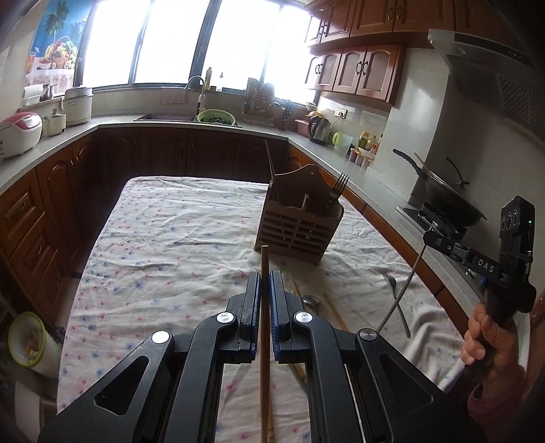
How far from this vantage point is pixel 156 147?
126.3cm

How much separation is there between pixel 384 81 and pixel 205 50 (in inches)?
64.52

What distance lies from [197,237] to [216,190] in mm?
226

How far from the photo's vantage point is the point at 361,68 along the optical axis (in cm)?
100.9

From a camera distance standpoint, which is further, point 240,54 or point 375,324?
point 240,54

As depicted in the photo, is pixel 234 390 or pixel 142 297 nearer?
pixel 234 390

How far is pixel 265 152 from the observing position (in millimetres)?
1495

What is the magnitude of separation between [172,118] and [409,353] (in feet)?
6.410

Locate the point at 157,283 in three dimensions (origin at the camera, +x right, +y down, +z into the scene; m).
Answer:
(-0.171, 0.097, 0.303)

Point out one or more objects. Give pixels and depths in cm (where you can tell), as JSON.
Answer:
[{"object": "wok", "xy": [446, 196]}, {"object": "wooden utensil holder", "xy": [298, 222], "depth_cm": 38.7}, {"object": "cloth", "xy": [170, 245], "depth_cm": 38.2}, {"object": "fork", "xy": [337, 189], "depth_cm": 40.6}, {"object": "metal chopstick", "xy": [400, 293]}, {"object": "wooden chopstick", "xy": [264, 327], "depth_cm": 10.8}]

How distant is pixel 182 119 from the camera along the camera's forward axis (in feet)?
4.915

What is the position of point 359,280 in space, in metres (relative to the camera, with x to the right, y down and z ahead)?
(0.214, 0.126, 0.416)

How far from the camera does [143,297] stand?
0.273m

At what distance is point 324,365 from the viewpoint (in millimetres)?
49

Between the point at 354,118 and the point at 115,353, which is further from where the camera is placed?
the point at 354,118

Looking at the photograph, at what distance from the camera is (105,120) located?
3.823ft

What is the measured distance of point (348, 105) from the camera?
1.574 meters

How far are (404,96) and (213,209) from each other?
3.804 ft
